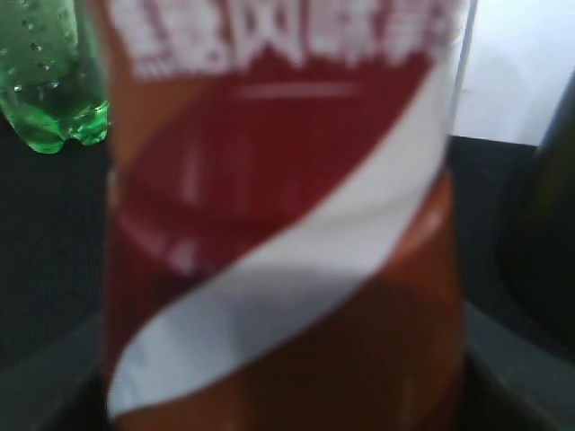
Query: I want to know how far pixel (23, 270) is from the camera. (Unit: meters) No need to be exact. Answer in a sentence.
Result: Measured from the camera, pixel (23, 270) is 0.23 metres away.
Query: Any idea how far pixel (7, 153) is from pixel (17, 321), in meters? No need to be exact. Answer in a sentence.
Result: Pixel (17, 321) lies at a distance from pixel (7, 153) of about 0.16 metres.
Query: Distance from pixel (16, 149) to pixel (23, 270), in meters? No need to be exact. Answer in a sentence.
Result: The straight-line distance between pixel (23, 270) and pixel (16, 149) is 0.13 metres.
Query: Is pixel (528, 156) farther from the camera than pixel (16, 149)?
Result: no
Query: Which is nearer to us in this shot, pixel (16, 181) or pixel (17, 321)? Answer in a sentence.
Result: Out of pixel (16, 181) and pixel (17, 321), closest to the camera is pixel (17, 321).
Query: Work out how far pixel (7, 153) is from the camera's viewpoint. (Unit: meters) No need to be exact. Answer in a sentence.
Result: Judging by eye, pixel (7, 153) is 0.32 metres from the camera.
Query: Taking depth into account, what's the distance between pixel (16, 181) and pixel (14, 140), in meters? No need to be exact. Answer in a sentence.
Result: The real-world distance between pixel (16, 181) and pixel (14, 140) is approximately 0.06 metres.
